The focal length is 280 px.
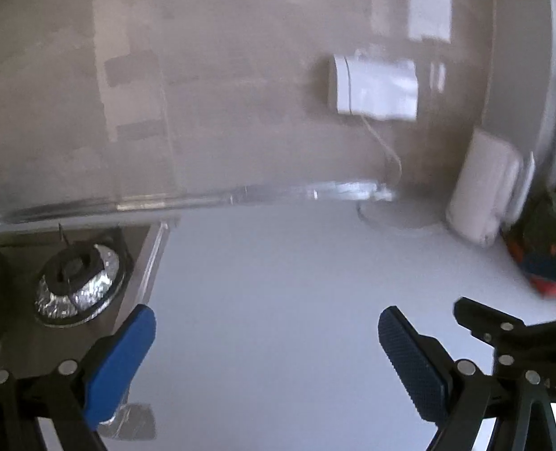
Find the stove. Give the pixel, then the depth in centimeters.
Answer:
(61,285), 35.1 centimeters

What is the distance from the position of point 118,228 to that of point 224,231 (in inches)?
8.26

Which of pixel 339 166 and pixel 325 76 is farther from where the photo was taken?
pixel 339 166

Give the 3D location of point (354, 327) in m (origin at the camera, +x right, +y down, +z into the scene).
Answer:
(0.111, 0.145, 0.368)

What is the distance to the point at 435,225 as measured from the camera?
0.578m

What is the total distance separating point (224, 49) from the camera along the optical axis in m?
0.444

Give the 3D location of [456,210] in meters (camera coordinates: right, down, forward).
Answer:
(0.410, -0.039, 0.538)

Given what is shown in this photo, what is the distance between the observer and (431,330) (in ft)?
1.164

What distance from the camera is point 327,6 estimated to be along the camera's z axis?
1.338ft

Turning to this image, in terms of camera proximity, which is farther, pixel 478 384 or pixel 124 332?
pixel 124 332

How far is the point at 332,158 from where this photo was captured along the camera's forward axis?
611mm

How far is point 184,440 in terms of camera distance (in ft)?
0.741

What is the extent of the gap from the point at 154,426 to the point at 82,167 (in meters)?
0.574

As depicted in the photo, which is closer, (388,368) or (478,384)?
(478,384)

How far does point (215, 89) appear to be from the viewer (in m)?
0.489

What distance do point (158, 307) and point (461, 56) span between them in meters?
0.843

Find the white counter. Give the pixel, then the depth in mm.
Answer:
(271,302), 404 mm

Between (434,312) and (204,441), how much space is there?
0.382 meters

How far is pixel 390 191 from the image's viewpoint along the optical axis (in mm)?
670
